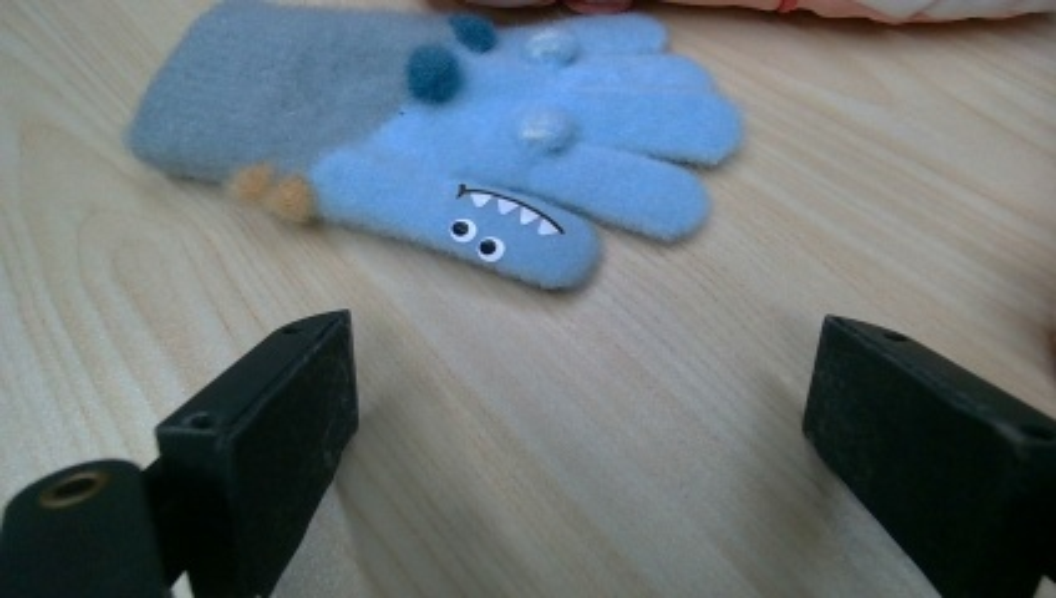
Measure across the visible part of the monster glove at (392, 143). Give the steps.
True span ≈ 13.3 cm
Opposite edges: (130, 134), (720, 156)
Span in pixels = √((720 - 130)² + (156 - 134)²) = 590 px
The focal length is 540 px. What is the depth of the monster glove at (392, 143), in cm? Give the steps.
Depth = focal length × true span / span in pixels = 540 × 13.3 / 590 = 12.2 cm
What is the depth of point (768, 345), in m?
0.109
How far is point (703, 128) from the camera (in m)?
0.128
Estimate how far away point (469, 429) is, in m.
0.100
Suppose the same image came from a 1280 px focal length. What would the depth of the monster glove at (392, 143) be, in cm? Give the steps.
Depth = focal length × true span / span in pixels = 1280 × 13.3 / 590 = 28.9 cm
